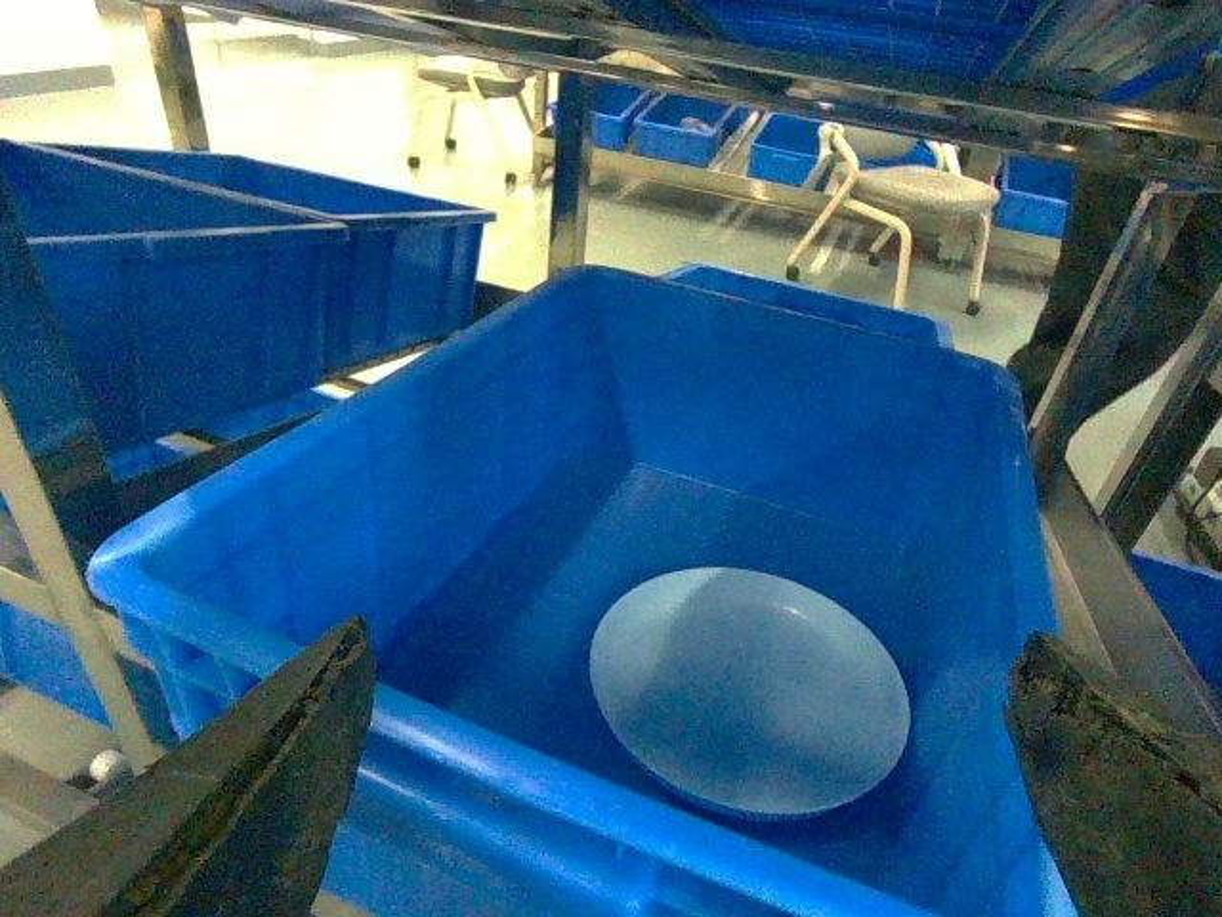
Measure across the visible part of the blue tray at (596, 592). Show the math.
True size ≈ 35.5 cm
Opposite edges: (96, 590), (1049, 594)
Size in the image = √((1049 - 96)² + (594 - 590)²) = 953 px
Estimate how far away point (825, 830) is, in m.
0.389
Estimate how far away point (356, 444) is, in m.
0.360
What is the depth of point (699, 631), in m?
0.499
